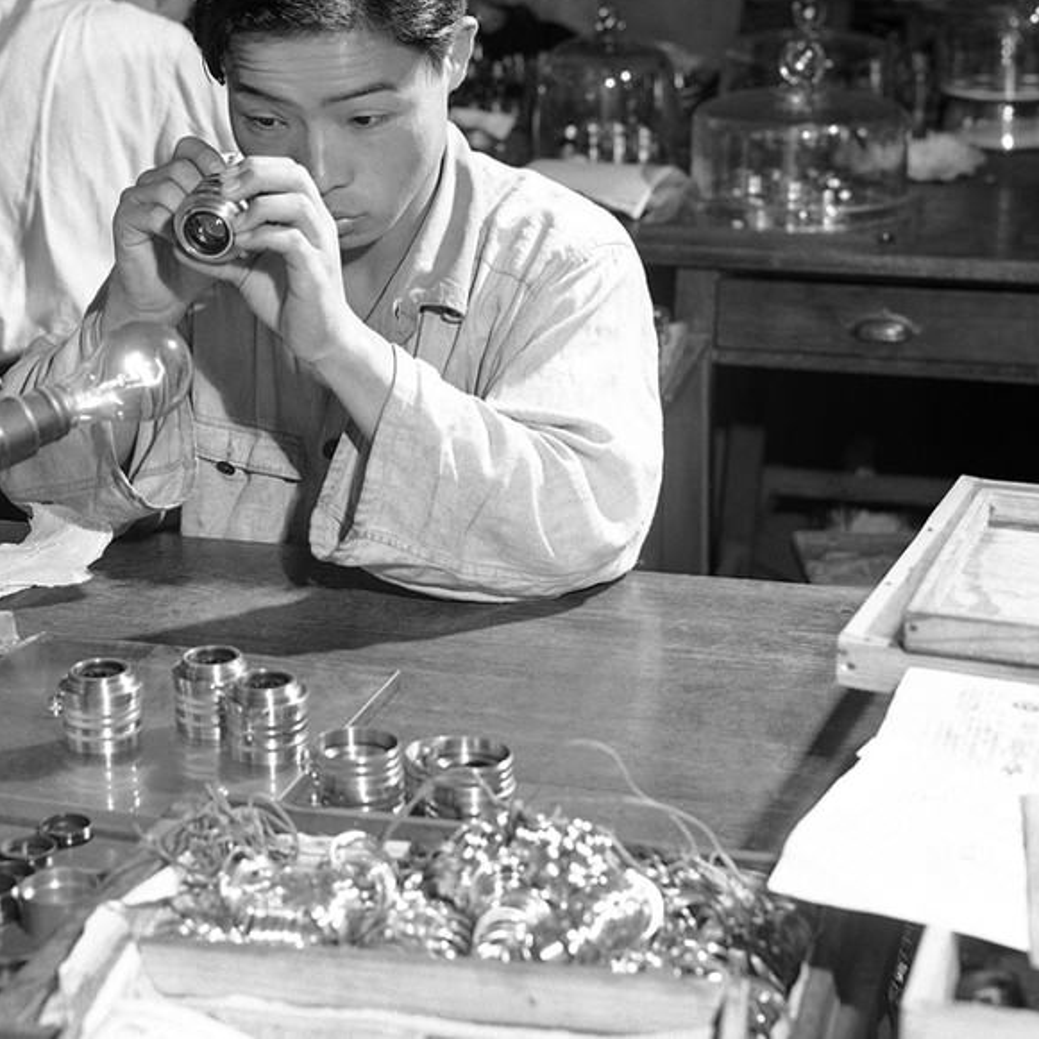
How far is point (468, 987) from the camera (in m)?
1.268
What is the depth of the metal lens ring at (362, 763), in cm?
161.1
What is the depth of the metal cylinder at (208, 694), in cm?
172.6
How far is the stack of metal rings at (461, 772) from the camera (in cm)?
160.4
